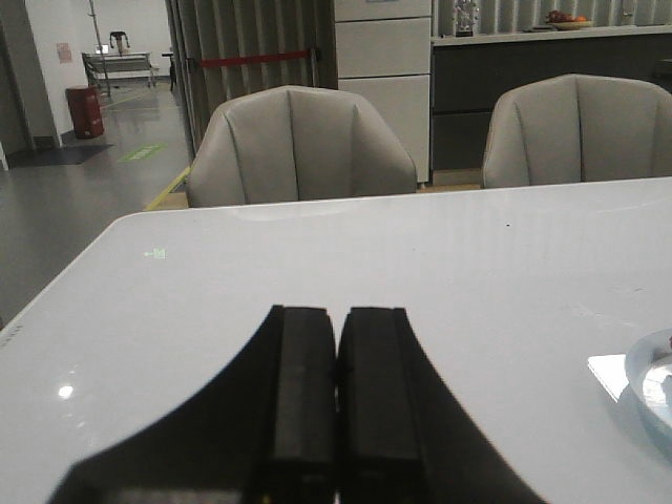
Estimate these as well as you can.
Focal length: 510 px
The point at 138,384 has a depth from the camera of 456mm.
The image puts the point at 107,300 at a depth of 608mm.
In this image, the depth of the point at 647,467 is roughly 342mm.
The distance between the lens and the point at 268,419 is 77mm.
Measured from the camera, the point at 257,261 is 691mm away.
